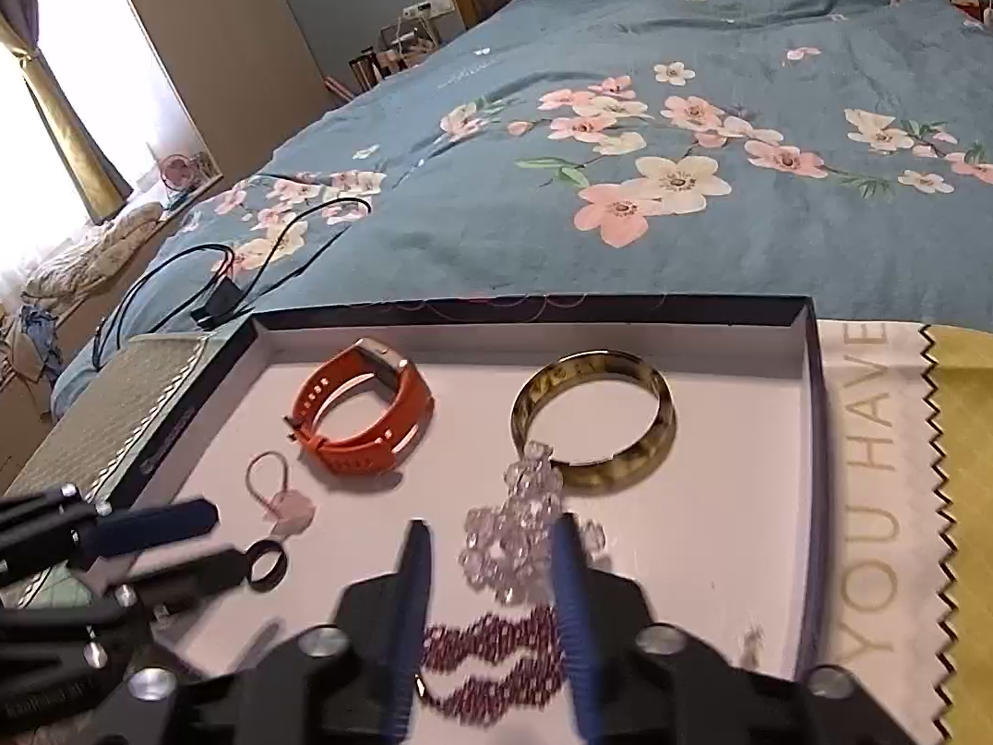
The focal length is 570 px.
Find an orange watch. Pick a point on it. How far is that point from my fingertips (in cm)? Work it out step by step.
Where the fingertips would meet: at (492, 554), depth ≈ 12.9 cm
Orange watch: at (374, 451), depth ≈ 22.5 cm
Forward = object depth - fingertip depth = 22.5 - 12.9 = 9.6 cm
Right of the fingertips ≈ -4.7 cm
Down from the fingertips ≈ -1.5 cm
Total distance = √(forward² + right² + down²) = √(9.6² + (-4.7)² + (-1.5)²) = 10.8 cm
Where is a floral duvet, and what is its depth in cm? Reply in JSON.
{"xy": [759, 114], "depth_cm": 57.4}
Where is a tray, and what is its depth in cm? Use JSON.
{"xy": [723, 534], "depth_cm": 16.7}
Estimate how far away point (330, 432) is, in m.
0.265
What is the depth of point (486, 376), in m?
0.255
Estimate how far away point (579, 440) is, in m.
0.213
